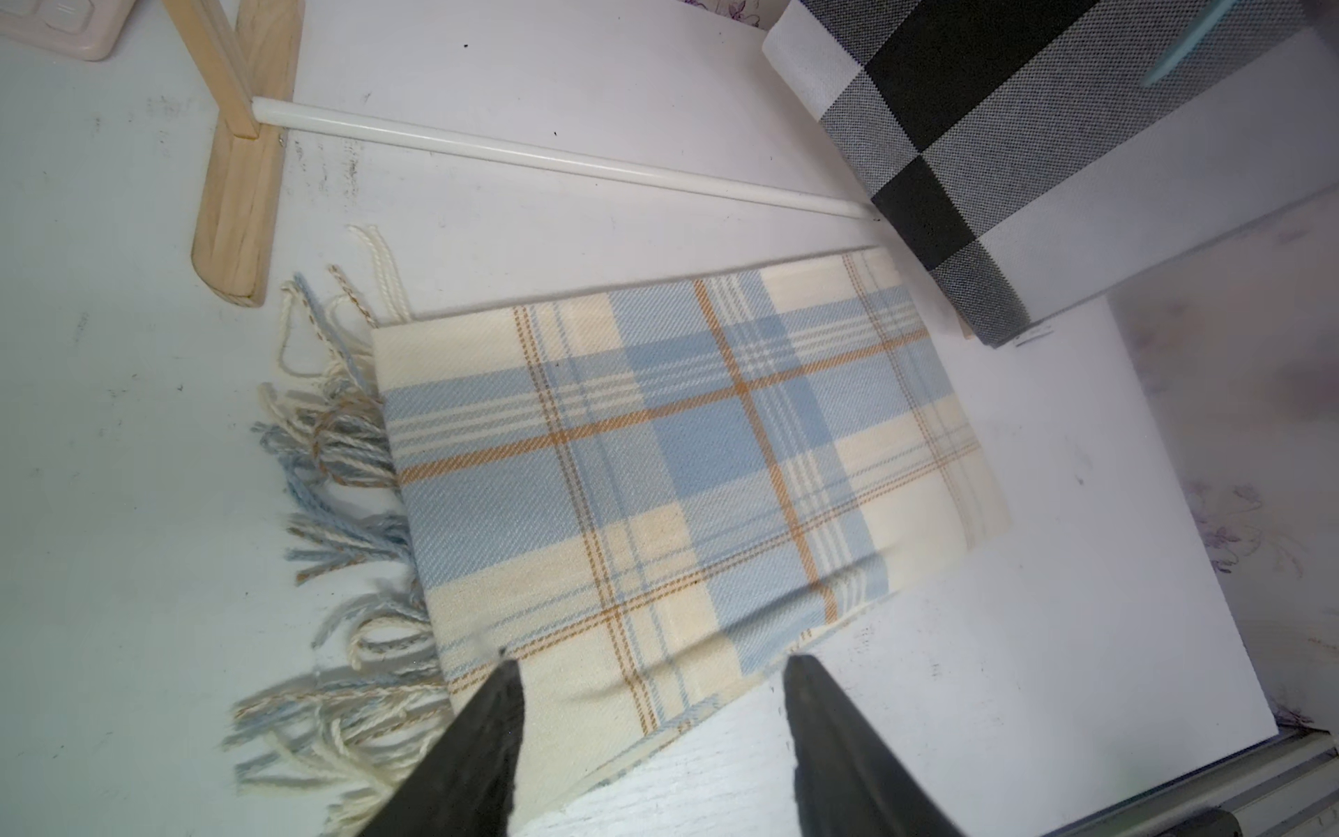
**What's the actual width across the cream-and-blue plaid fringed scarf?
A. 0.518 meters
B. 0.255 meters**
B

